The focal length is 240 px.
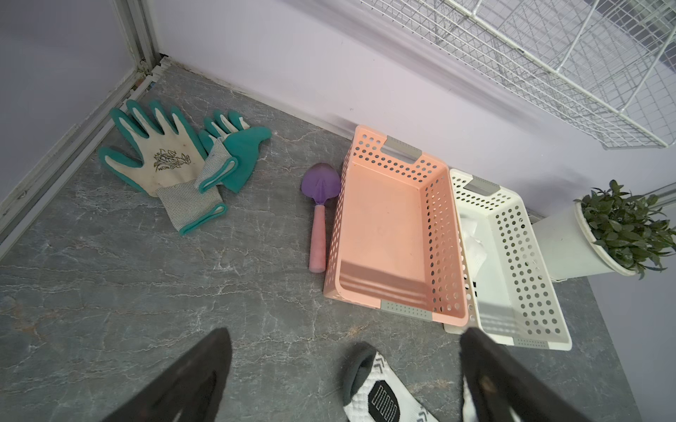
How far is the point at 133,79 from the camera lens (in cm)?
44.1

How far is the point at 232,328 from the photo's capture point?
30.6cm

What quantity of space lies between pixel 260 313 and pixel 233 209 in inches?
6.06

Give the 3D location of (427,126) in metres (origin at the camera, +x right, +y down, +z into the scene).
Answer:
(0.196, -0.172, 0.536)

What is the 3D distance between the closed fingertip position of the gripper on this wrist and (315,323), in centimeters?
27.5

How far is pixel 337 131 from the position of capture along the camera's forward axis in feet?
1.77

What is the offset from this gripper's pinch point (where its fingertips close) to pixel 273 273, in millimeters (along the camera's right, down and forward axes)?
(-100, 41, 259)

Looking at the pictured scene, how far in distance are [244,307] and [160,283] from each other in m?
0.11

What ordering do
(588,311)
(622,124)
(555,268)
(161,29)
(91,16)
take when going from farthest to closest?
(588,311) → (555,268) → (161,29) → (91,16) → (622,124)

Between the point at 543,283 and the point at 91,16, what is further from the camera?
the point at 543,283

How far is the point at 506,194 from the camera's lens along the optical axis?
53.3cm

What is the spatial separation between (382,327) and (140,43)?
63.2 centimetres

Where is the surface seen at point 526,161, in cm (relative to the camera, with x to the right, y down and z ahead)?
(45.4, -10.7, 58.1)

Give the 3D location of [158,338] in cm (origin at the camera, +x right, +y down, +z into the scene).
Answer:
(-21.3, 14.3, 27.7)

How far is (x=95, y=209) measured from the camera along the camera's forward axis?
12.10 inches

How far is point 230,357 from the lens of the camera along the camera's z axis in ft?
0.32

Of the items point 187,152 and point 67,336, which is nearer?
point 67,336

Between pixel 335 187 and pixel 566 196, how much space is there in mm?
680

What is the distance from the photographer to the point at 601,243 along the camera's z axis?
0.46 m

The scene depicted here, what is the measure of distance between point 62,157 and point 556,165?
3.130 ft

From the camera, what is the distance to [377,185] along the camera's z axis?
1.651ft

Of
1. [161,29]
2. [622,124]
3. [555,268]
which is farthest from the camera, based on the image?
[555,268]

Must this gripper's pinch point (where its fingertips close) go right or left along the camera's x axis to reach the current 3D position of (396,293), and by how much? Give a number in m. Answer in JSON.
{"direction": "right", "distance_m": 0.096}

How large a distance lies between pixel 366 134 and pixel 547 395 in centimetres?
42.4

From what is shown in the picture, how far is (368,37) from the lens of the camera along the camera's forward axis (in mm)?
412

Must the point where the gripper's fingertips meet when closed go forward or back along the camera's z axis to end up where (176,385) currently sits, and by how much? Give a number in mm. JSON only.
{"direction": "back", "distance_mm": 29}

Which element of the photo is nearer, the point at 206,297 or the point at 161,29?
the point at 206,297
